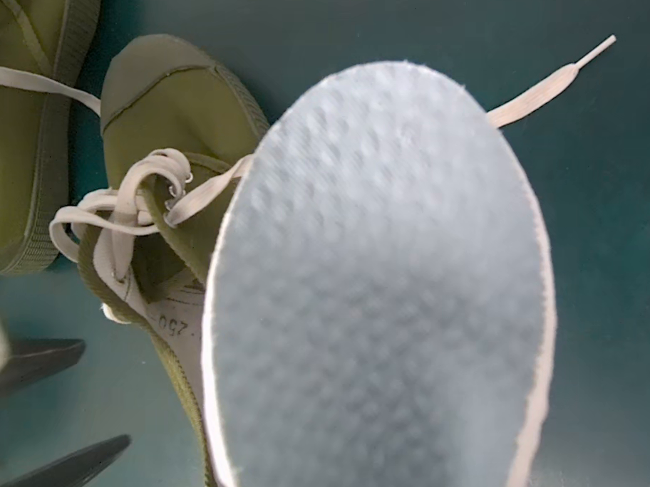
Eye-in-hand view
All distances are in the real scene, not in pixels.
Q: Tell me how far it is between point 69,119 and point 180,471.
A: approximately 25.3 cm
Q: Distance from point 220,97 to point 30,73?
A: approximately 14.9 cm
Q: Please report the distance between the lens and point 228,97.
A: approximately 27.0 cm
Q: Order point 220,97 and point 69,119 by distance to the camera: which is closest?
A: point 220,97
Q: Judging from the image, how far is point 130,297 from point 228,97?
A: approximately 11.2 cm
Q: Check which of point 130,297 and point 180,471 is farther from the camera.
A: point 180,471
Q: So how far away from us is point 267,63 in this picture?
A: approximately 30.8 cm
